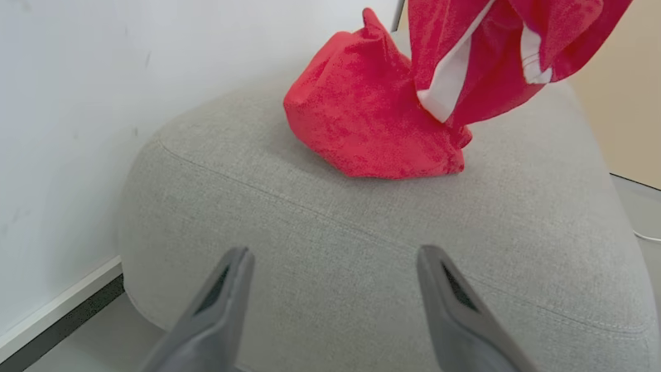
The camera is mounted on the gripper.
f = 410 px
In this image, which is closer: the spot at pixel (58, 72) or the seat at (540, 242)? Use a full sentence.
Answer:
Between the spot at pixel (58, 72) and the seat at (540, 242), the one closer to the camera is the seat at (540, 242).
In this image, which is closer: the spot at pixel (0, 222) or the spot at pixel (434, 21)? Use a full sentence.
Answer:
Between the spot at pixel (0, 222) and the spot at pixel (434, 21), the one closer to the camera is the spot at pixel (434, 21).
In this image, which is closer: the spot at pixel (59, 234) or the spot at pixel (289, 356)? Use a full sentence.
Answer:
Between the spot at pixel (59, 234) and the spot at pixel (289, 356), the one closer to the camera is the spot at pixel (289, 356).
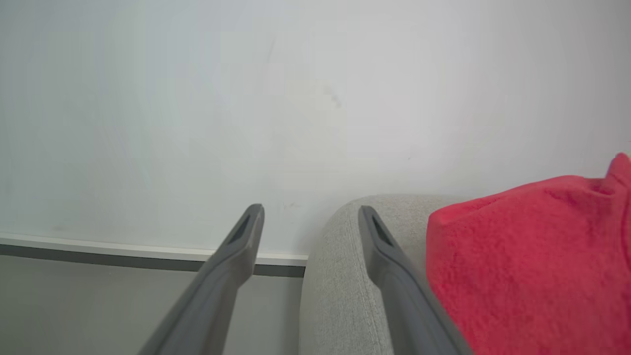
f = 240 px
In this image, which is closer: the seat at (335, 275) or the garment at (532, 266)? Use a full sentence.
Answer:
Between the seat at (335, 275) and the garment at (532, 266), the one closer to the camera is the garment.
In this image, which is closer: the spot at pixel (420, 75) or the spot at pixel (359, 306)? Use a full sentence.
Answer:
Between the spot at pixel (420, 75) and the spot at pixel (359, 306), the one closer to the camera is the spot at pixel (359, 306).
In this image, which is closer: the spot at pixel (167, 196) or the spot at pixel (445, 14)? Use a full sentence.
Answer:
Between the spot at pixel (167, 196) and the spot at pixel (445, 14), the one closer to the camera is the spot at pixel (445, 14).
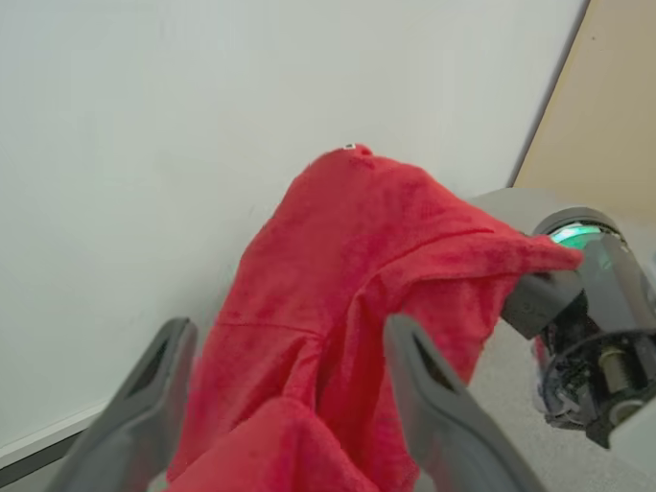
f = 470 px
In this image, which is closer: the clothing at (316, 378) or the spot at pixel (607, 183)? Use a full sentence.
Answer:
Between the clothing at (316, 378) and the spot at pixel (607, 183), the one closer to the camera is the clothing at (316, 378).
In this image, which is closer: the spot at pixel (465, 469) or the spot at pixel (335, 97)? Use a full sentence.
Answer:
Between the spot at pixel (465, 469) and the spot at pixel (335, 97), the one closer to the camera is the spot at pixel (465, 469).
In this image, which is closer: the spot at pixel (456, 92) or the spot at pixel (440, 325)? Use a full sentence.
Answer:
Between the spot at pixel (456, 92) and the spot at pixel (440, 325), the one closer to the camera is the spot at pixel (440, 325).
